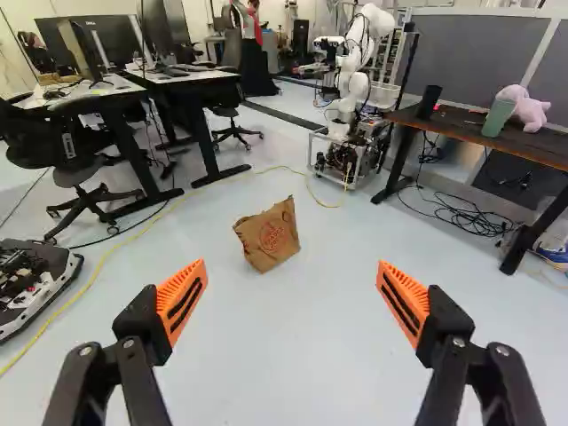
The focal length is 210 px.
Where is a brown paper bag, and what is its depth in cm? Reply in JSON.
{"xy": [270, 234], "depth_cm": 115.6}
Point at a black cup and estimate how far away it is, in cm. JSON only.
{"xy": [430, 103], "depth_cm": 118.5}
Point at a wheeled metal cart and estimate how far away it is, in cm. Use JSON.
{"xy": [341, 161], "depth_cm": 178.0}
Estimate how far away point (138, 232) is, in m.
1.423
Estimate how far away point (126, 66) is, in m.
1.718
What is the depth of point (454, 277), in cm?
116.3
